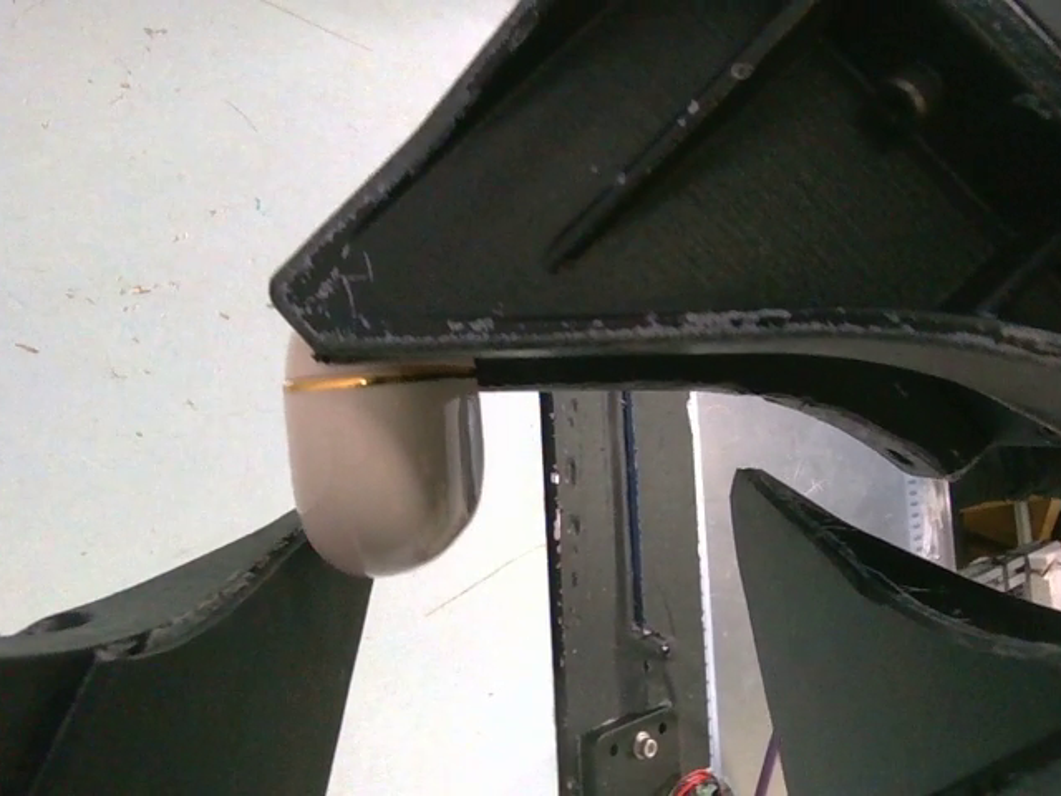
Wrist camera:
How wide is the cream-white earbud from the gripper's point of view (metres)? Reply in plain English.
Roughly 0.027 m.

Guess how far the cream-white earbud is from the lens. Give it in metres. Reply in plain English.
About 0.095 m.

